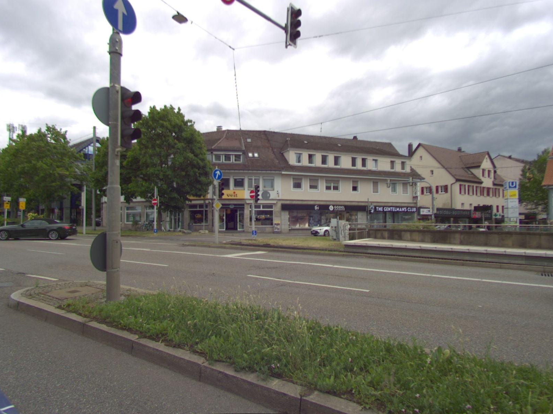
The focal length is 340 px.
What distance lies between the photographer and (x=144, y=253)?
1568cm

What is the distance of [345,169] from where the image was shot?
42680mm

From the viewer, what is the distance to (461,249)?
14867mm

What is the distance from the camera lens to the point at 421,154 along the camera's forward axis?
184 ft

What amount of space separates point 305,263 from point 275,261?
3.84ft

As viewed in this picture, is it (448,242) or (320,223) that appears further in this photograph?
(320,223)

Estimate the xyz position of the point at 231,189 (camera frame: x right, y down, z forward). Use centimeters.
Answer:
(-505, -187, 3785)

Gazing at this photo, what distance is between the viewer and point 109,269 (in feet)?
33.9

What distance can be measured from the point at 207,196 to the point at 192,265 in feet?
67.6

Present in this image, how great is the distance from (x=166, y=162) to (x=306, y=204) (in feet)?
53.4

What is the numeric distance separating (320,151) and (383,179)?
8.79m

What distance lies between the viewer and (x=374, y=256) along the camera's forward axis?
51.4 feet

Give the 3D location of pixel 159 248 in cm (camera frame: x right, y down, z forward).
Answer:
(-658, 226, 1904)

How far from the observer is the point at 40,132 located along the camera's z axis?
44005 millimetres

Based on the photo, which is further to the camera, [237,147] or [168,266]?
[237,147]

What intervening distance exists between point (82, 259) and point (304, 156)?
100.0ft

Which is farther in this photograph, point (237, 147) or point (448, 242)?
point (237, 147)

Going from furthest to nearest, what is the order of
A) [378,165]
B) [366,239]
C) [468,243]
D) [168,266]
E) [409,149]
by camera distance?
[409,149], [378,165], [366,239], [468,243], [168,266]

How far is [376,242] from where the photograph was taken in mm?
19591

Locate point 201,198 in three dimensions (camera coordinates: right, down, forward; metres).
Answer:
(-6.72, -0.71, 30.41)

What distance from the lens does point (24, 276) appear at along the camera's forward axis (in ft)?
28.9

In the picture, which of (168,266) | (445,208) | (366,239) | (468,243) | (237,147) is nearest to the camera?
(168,266)

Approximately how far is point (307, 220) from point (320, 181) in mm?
4780
